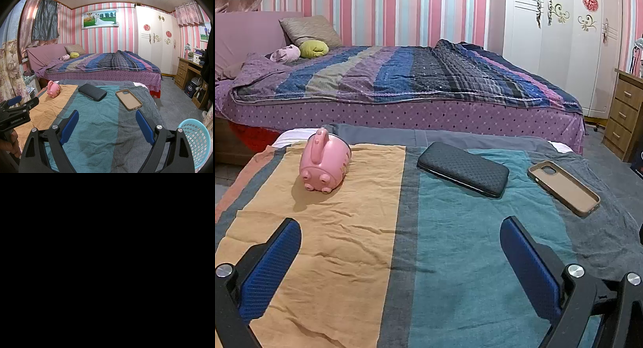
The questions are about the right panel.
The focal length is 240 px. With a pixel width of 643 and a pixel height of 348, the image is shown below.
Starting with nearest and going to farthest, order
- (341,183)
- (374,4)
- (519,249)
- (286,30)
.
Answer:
(519,249), (341,183), (286,30), (374,4)

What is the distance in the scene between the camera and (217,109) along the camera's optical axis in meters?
0.85

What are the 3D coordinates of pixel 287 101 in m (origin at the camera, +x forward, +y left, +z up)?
(0.872, 0.598, 0.302)

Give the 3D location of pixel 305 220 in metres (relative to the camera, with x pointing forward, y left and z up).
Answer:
(0.290, 0.162, -0.065)

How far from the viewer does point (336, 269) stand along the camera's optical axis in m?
0.24

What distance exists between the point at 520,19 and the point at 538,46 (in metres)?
0.32

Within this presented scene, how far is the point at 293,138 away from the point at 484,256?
1.461 ft

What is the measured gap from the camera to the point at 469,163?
1.377ft

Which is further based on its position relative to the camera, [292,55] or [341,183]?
[292,55]

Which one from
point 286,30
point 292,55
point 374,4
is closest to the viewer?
point 292,55

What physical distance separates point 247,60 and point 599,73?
3.25 metres

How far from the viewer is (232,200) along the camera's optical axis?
0.29 meters

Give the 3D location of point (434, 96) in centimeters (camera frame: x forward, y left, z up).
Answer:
(90.5, -2.4, 29.6)

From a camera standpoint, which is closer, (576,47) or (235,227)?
(235,227)

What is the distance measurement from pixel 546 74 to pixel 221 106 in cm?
265.4

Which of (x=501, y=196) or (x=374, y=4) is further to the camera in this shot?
(x=374, y=4)

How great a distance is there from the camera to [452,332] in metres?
0.20

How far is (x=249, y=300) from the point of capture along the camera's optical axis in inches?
2.12

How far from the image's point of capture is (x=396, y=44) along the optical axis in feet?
8.18

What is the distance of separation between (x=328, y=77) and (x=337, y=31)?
6.393 ft

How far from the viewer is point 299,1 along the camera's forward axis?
6.806ft

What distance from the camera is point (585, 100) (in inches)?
87.85

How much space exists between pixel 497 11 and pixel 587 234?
8.301 feet
